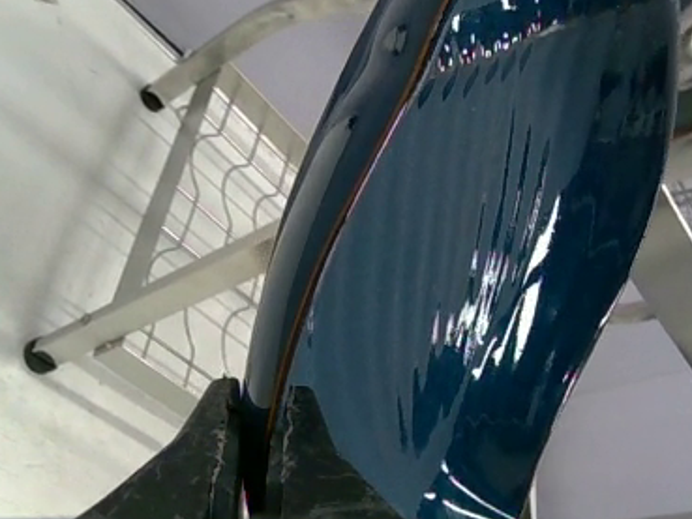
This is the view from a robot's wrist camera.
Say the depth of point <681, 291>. Roughly 32.7 cm from the viewpoint.
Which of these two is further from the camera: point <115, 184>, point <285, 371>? Point <115, 184> is deeper.
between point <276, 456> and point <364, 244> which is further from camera Point <364, 244> is the farther one.
